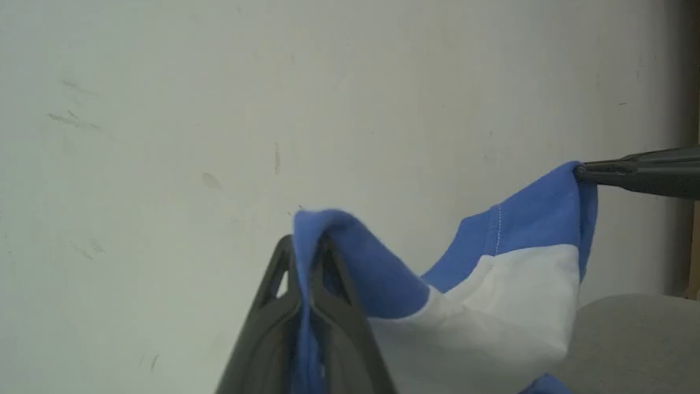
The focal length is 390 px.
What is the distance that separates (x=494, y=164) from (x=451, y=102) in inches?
4.17

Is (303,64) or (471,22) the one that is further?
(471,22)

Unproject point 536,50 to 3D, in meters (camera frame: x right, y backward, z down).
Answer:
(0.238, -0.510, -0.187)

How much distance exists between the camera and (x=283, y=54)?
0.322 m

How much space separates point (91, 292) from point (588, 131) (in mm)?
659

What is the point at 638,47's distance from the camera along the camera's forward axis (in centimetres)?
67.9

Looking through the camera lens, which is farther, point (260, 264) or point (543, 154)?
point (543, 154)

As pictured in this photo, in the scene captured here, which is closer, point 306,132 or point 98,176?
point 98,176

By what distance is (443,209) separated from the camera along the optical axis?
17.95 inches

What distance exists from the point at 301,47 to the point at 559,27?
0.395m

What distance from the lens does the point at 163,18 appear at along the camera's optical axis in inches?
10.49

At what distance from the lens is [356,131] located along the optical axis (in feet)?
1.228

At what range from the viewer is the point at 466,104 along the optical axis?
451 millimetres

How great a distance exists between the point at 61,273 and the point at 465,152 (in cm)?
40.4

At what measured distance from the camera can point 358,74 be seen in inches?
14.42

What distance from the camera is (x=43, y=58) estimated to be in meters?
0.230

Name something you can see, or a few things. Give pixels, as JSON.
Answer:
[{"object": "garment", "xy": [488, 310]}]

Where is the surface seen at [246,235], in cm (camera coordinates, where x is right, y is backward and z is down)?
(-8.7, -32.7, 3.3)
